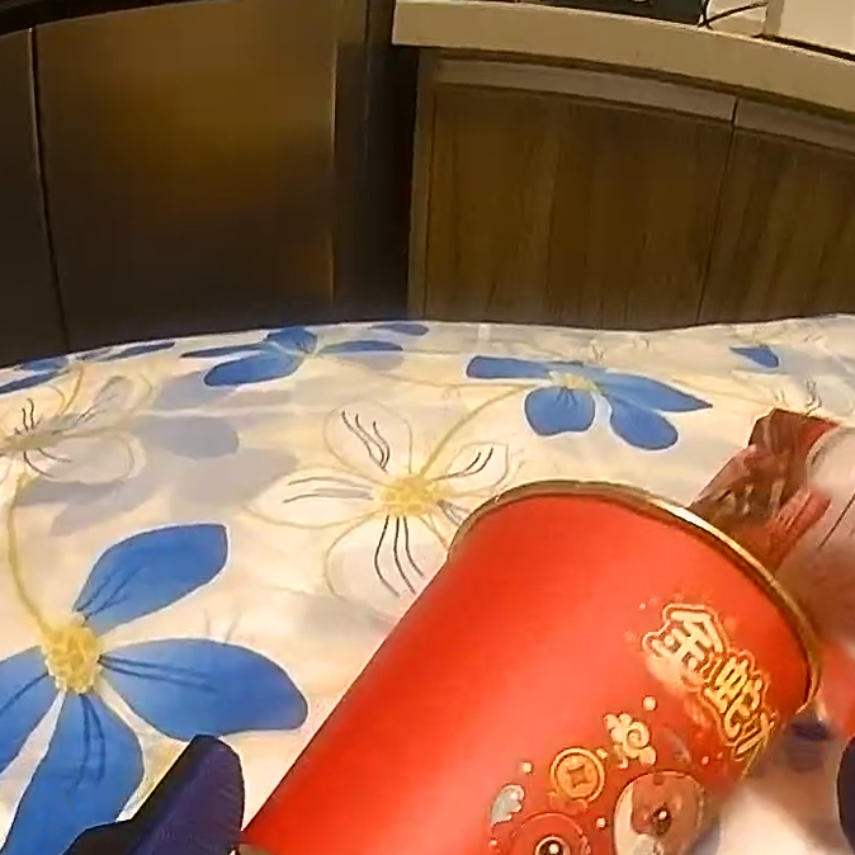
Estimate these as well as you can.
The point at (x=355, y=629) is 0.0cm above the table.
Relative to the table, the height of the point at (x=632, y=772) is 4.7cm.
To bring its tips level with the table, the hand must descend 3.1cm.
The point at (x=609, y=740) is 5.0cm above the table.
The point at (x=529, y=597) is 5.8cm above the table.
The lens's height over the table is 13.7cm.
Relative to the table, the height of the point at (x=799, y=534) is 5.9cm.
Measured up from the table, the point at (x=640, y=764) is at 4.7cm.
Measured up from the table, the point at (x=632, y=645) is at 5.6cm.
